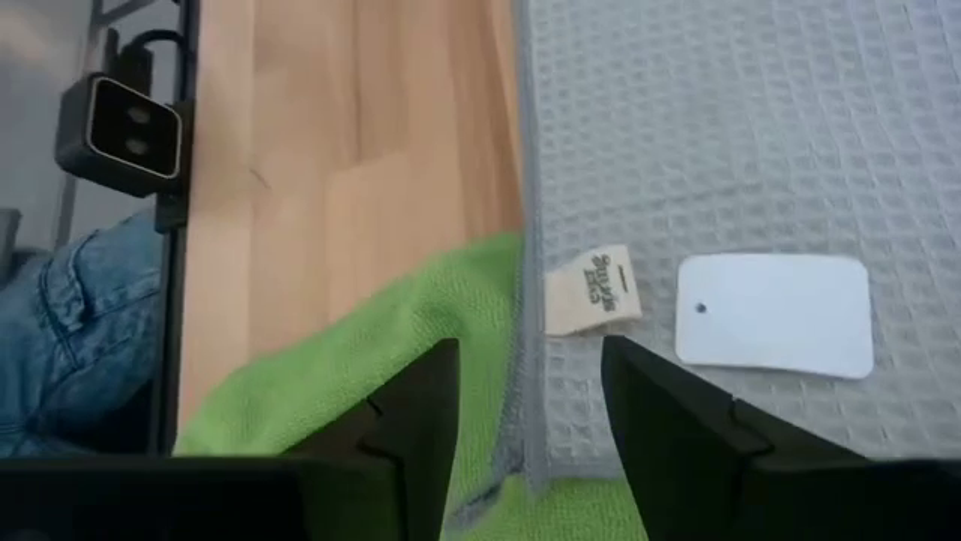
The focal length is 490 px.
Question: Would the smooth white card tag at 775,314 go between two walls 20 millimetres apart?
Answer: nope

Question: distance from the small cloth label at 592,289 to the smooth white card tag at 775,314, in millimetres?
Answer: About 58 millimetres, straight-line.

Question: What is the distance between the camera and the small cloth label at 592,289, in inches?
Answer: Estimated at 6.9 inches.

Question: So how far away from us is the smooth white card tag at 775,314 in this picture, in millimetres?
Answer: The smooth white card tag at 775,314 sits about 154 millimetres away.

